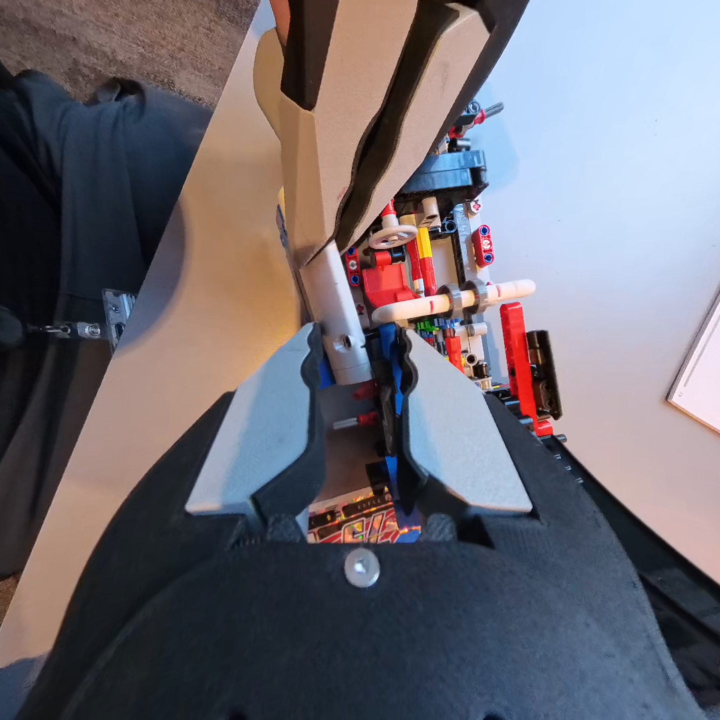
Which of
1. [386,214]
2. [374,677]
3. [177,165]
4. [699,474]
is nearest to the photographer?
[374,677]

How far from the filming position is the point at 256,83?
11.4 cm

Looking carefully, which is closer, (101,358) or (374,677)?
(374,677)

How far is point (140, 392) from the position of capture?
178 mm

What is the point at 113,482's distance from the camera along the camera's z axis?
0.178 m

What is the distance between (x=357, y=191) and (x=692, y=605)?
18.0cm

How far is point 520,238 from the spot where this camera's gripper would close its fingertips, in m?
0.135

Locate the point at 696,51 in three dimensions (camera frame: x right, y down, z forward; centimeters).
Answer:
(23.4, -21.4, 21.0)

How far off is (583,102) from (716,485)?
0.955ft

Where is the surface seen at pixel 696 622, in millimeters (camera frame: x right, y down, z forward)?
(97, 76, 87)

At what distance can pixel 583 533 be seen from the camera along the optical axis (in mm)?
58

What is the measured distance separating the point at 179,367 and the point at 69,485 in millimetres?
91

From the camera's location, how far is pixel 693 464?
222 millimetres

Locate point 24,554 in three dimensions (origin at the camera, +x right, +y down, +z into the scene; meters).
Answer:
(-0.244, 0.141, 0.220)

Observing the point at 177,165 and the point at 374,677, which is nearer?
the point at 374,677

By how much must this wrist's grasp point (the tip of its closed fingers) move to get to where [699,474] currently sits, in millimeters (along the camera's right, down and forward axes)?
(252, 99, 71)

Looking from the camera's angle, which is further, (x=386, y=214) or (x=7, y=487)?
(x=7, y=487)

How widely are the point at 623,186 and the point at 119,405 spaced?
35.5cm

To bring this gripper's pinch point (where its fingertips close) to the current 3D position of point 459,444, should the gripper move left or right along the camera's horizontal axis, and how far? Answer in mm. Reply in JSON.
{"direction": "right", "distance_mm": 26}

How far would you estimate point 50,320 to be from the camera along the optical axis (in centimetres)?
21.8

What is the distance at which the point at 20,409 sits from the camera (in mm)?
206

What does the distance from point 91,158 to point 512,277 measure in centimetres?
34.6

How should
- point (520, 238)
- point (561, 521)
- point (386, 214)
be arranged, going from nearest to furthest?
point (561, 521), point (386, 214), point (520, 238)

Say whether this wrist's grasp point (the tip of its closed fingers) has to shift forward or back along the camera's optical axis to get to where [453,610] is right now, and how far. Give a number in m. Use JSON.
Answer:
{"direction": "back", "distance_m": 0.108}

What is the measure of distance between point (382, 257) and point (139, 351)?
0.493 feet

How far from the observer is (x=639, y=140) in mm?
208

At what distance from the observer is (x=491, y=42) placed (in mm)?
104
